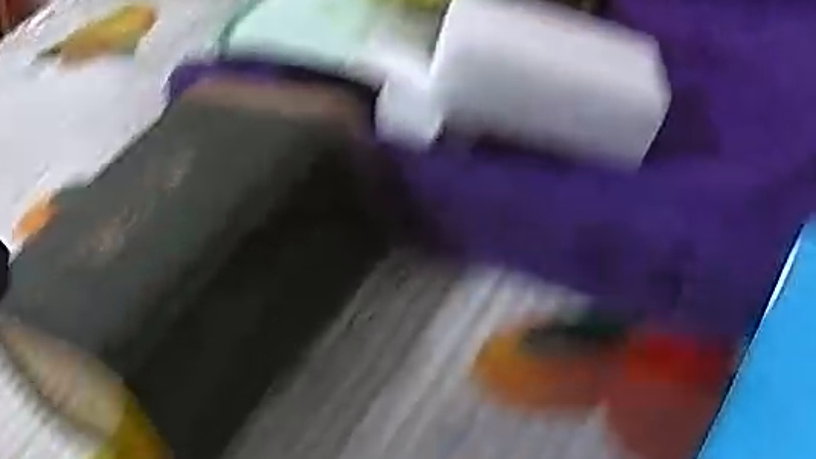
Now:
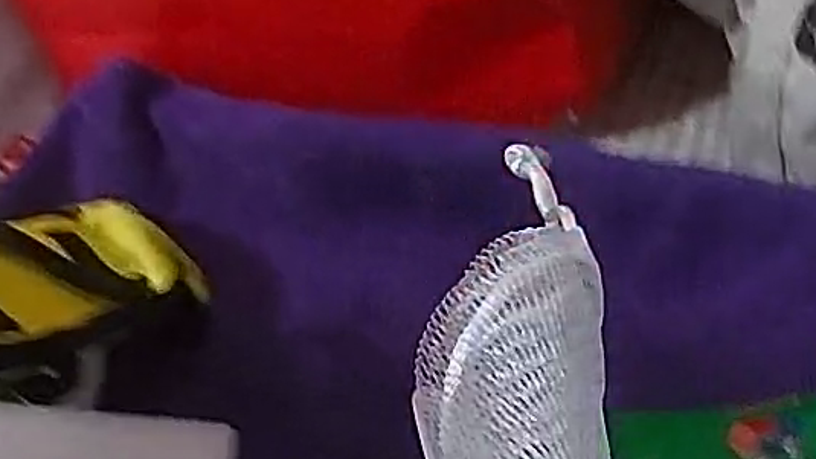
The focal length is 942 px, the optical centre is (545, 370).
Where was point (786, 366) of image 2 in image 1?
out of view
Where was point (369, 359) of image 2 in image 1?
[710, 52]
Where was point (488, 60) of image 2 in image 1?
out of view
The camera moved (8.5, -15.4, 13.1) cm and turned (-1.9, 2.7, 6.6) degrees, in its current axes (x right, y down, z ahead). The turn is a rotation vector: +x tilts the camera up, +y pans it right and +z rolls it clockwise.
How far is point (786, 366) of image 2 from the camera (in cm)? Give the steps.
In image 1: out of view, so can't triangulate
Depth by eye: about 22.9 cm
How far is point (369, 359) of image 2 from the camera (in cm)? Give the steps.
In image 1: (710, 52)
Lens distortion: too large to triangulate
Depth by eye: about 25.5 cm
